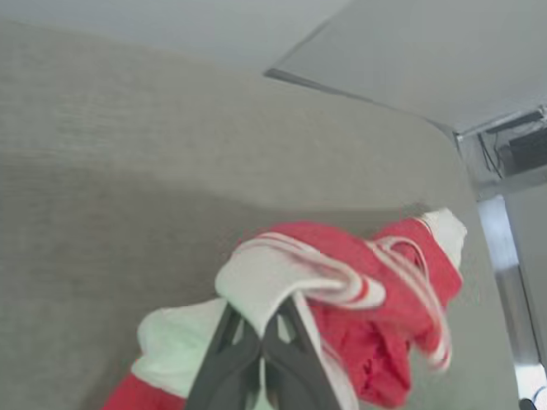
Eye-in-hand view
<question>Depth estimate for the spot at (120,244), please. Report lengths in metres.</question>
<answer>approximately 0.226 m</answer>
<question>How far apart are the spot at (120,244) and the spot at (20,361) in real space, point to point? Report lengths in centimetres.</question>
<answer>approximately 7.5 cm</answer>
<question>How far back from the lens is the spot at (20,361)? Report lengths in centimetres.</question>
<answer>approximately 17.8 cm</answer>
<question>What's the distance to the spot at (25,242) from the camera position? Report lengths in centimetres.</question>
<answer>approximately 19.4 cm</answer>
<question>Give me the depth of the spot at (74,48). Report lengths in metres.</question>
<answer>approximately 0.248 m</answer>
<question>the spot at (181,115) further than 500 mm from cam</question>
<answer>no</answer>
